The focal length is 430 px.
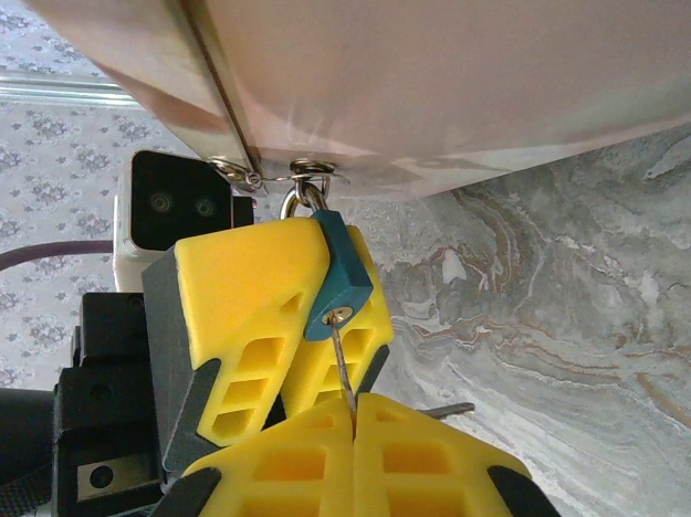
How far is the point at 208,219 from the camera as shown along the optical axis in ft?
0.584

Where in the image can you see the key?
(346, 383)

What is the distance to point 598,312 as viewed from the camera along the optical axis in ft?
0.468

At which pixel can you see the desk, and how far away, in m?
[568,302], 0.154 m

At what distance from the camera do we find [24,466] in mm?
157

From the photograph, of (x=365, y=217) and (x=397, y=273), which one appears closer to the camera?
(x=397, y=273)

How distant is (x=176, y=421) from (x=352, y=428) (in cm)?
5.1

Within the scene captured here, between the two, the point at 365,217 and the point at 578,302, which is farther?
the point at 365,217

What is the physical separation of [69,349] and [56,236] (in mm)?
182

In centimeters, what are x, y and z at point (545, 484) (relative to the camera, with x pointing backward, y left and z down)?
(-17.0, -8.0, 9.0)

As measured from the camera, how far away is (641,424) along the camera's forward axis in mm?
130

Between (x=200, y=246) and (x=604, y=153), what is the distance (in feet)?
0.415

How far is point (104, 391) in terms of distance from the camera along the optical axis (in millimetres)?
131

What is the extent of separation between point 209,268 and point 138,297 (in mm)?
63

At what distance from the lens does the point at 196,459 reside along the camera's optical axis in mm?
113

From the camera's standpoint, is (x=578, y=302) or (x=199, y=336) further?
(x=578, y=302)

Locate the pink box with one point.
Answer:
[436,91]

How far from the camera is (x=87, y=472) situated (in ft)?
0.396

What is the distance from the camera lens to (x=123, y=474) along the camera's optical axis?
12.4 centimetres

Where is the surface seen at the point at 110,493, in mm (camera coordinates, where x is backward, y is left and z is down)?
(-120, 66, 65)
